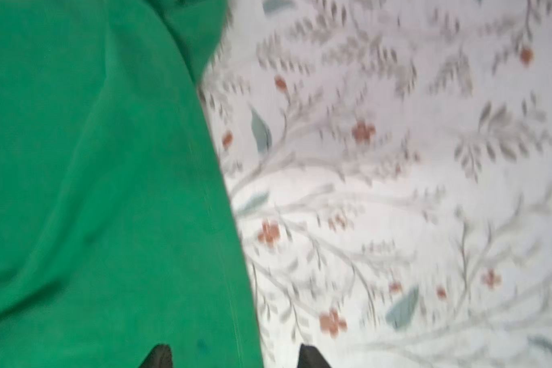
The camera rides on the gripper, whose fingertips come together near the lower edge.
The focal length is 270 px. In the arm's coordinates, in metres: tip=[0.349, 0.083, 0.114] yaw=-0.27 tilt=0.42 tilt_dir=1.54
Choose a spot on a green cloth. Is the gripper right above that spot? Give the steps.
Green cloth: at (45, 247)
Going straight down, the gripper lands at: (247, 272)
Offset right in the picture ≈ -0.153 m
Offset up in the picture ≈ 0.015 m
Picture right, in the arm's axes = (cos(yaw), sin(yaw)) = (cos(-0.27), sin(-0.27)) = (0.964, -0.267)
Picture up, in the arm's axes = (-sin(yaw), cos(yaw)) = (0.267, 0.964)
Move = offset right · picture right + offset up · picture up = -0.153 · (0.964, -0.267) + 0.015 · (0.267, 0.964) = (-0.143, 0.055) m
New position = tip + move = (0.349, 0.083) + (-0.143, 0.055) = (0.206, 0.138) m
Distance to move = √((-0.143)² + 0.055²) = 0.153 m
Lined up (within 0.02 m)? 0.153 ≥ 0.02, so no
